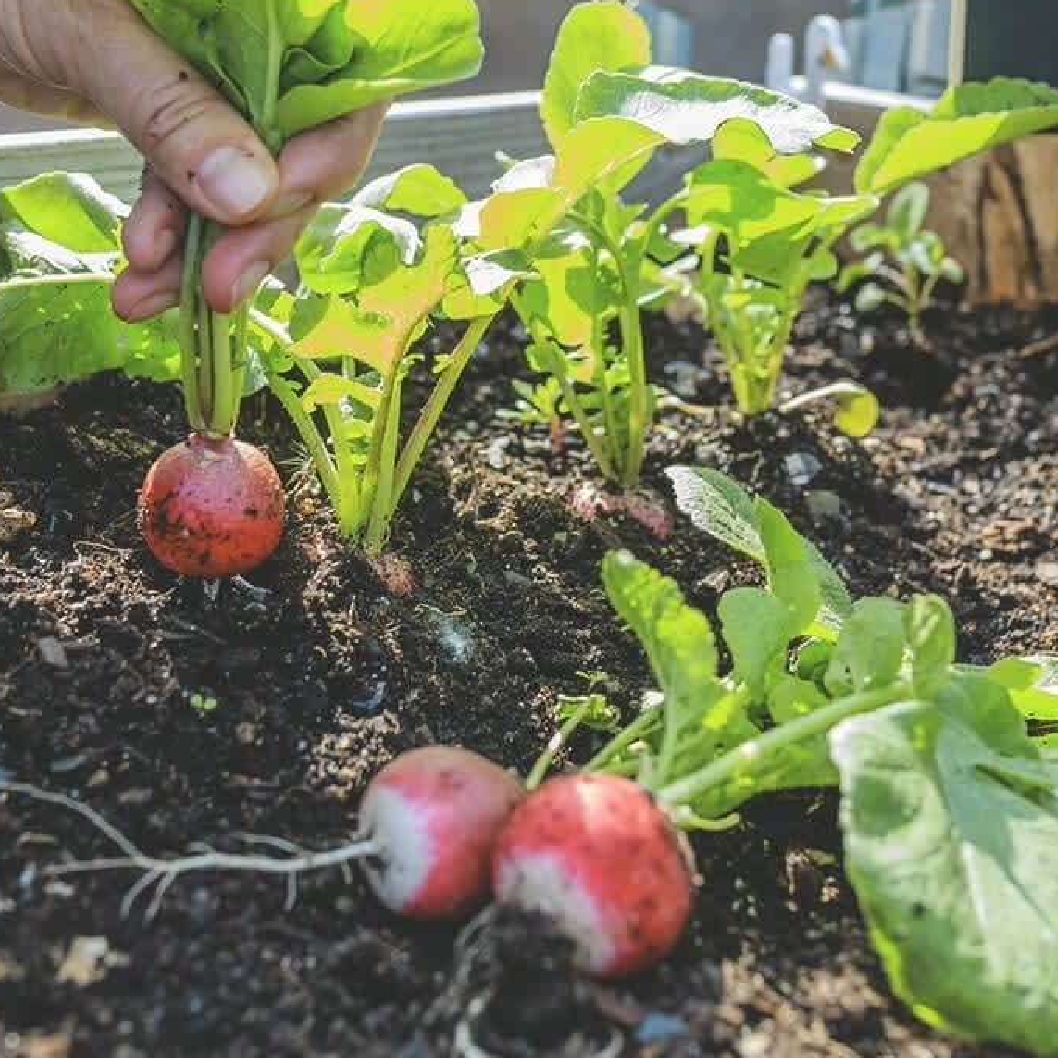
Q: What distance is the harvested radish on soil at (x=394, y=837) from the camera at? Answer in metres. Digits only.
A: 0.516
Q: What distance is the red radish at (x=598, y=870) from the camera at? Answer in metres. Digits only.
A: 0.500
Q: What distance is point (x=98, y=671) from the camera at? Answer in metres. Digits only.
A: 0.562
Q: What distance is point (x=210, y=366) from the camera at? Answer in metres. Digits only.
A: 0.602
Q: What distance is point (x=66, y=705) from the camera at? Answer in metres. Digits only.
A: 0.553
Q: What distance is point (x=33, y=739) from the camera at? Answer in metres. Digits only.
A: 0.541
